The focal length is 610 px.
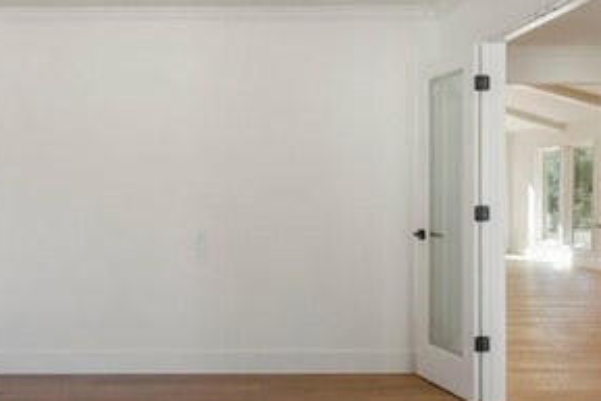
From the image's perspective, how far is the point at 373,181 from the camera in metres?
4.60

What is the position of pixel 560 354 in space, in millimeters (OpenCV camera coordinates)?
(2093, 1275, 5467)

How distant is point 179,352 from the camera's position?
14.3 feet

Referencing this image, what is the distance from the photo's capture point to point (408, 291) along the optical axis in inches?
182

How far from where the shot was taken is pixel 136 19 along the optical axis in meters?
4.30

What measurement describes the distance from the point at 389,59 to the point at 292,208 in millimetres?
1301

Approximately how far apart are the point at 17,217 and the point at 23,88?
937 millimetres

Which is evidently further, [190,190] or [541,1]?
[190,190]

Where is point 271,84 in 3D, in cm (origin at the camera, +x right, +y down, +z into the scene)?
(-24, -85, 447)

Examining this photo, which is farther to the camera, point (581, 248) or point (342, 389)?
point (581, 248)

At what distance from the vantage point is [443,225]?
440 cm

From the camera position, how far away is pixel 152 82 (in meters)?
4.33

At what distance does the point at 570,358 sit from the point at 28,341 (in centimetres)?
427

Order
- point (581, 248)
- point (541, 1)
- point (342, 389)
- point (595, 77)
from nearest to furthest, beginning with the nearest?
point (541, 1), point (342, 389), point (595, 77), point (581, 248)

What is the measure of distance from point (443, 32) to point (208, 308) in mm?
2598

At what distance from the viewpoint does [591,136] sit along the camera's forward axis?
12649 mm

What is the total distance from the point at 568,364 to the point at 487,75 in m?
2.53

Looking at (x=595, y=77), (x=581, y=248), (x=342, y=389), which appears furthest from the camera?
(x=581, y=248)

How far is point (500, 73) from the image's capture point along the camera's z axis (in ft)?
13.1

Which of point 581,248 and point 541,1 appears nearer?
point 541,1

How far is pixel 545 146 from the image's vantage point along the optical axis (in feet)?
46.6

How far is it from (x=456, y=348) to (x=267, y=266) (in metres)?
1.36

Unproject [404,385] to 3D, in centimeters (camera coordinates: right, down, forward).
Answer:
(68, 126, 433)
